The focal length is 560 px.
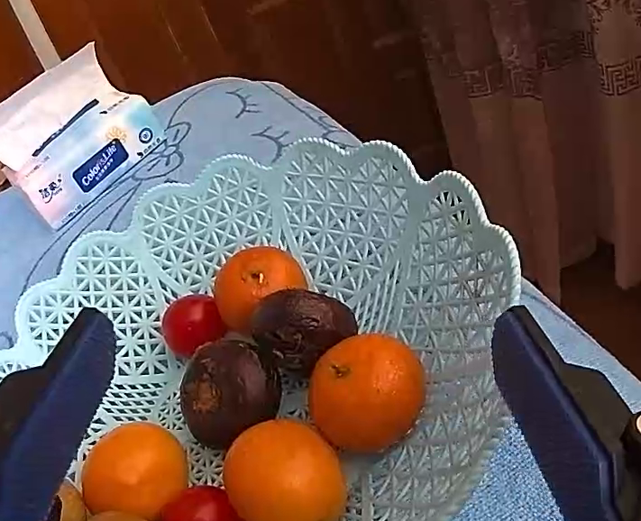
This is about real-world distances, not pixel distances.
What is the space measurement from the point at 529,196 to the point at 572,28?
29.1 cm

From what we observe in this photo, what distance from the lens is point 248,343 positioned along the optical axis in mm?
203

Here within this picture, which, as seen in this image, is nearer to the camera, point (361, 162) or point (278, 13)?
point (361, 162)

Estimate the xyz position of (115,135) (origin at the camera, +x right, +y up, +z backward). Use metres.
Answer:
(-0.164, 0.097, -0.415)

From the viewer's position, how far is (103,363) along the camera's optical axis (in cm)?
11.3

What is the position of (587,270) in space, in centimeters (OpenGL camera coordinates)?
(54.3, -3.7, -104.3)

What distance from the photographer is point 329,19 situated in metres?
1.11

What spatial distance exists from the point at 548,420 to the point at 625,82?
2.557ft

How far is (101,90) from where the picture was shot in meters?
0.44

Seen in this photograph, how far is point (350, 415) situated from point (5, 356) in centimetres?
15.7

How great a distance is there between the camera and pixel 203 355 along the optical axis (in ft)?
0.67

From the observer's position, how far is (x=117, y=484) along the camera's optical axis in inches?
6.72

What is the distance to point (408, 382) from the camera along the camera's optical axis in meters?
0.17

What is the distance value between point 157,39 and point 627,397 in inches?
46.43

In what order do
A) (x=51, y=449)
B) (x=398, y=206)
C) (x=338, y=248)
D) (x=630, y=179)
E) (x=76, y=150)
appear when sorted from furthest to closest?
(x=630, y=179) → (x=76, y=150) → (x=338, y=248) → (x=398, y=206) → (x=51, y=449)

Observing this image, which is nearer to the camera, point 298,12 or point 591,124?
point 591,124

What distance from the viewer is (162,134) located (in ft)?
1.46

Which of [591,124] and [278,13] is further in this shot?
[278,13]

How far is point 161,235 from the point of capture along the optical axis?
268mm

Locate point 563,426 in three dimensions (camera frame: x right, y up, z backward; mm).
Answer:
(39, -28, -82)

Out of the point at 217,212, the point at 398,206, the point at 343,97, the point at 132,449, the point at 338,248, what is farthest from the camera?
the point at 343,97

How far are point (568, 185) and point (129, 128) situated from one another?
749mm

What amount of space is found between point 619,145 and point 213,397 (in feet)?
2.58
